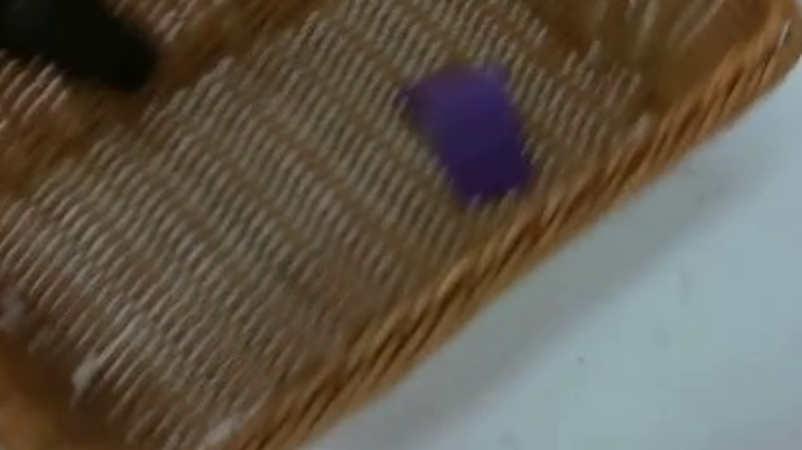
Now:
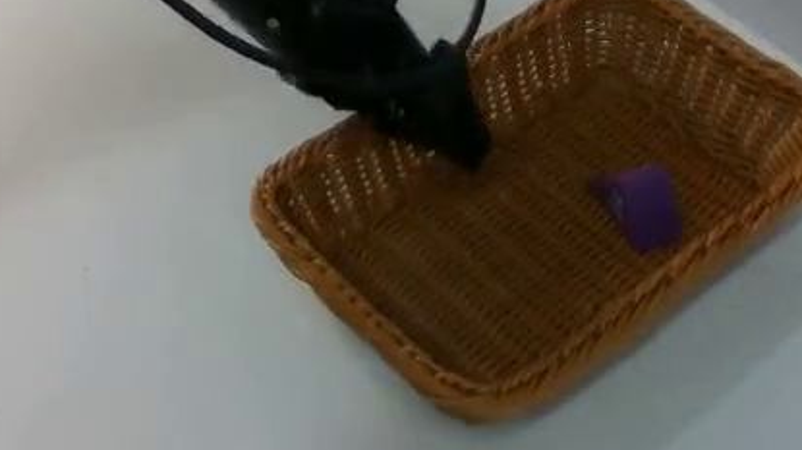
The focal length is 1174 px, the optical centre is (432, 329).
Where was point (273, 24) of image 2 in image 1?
moved
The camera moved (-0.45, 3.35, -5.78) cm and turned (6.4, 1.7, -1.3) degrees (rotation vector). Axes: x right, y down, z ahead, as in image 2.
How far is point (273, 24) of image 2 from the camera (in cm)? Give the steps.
In image 1: it moved, so can't triangulate
Depth: about 55.0 cm
